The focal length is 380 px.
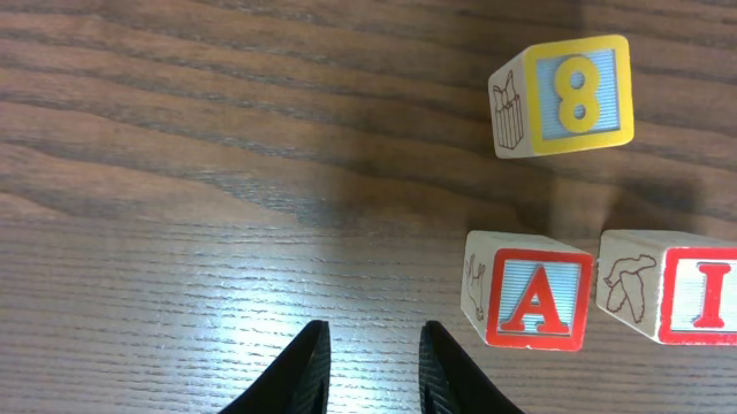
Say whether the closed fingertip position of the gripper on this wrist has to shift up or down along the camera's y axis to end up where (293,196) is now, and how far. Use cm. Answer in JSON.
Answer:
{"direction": "up", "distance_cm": 3.8}

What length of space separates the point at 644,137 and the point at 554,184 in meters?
0.037

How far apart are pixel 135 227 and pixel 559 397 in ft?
0.561

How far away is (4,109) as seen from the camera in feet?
0.423

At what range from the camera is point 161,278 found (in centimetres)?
13.6

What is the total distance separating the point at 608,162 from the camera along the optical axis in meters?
0.135

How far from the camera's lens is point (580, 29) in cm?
13.0

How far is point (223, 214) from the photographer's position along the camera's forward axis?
134 mm

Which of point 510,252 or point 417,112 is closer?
point 510,252

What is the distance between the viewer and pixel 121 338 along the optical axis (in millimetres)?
138

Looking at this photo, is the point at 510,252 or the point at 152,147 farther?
the point at 152,147

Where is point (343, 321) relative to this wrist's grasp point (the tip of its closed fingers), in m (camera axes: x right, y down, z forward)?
(-0.009, 0.009, 0.043)

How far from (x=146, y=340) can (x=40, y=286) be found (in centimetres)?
4.3

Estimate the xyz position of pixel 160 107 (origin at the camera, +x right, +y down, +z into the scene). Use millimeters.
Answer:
(-74, -35, 130)

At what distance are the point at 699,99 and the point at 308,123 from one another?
14.0 centimetres

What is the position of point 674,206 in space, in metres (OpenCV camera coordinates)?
(0.112, 0.000, 0.137)

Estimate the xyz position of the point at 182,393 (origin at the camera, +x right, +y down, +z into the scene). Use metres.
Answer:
(-0.071, 0.071, 0.140)

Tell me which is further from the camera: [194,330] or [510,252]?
[194,330]

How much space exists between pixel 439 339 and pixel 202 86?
0.113 m

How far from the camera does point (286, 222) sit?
135 millimetres

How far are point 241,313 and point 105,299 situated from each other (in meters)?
0.050

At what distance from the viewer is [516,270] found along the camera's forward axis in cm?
10.7

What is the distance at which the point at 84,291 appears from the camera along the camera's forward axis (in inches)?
5.34

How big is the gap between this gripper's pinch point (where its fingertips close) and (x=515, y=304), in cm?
4.5

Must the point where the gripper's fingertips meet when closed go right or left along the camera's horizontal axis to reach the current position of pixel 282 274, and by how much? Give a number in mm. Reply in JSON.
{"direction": "left", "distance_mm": 31}
